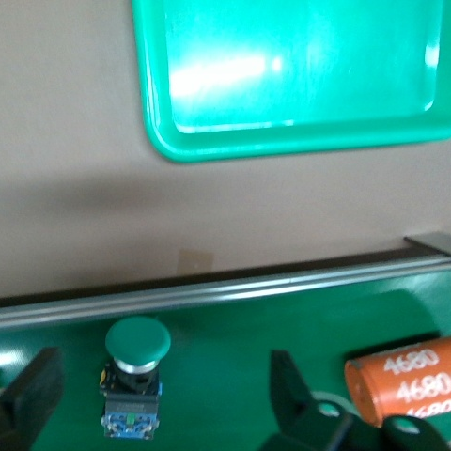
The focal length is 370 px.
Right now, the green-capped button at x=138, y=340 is 7cm from the gripper tips.
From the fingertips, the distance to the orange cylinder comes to 20cm.
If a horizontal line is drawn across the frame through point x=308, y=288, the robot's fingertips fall below it.
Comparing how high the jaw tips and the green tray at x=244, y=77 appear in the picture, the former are lower.
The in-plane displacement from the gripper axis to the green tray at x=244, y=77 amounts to 5cm right and 16cm up.
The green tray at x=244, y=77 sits 21cm from the gripper's fingertips.
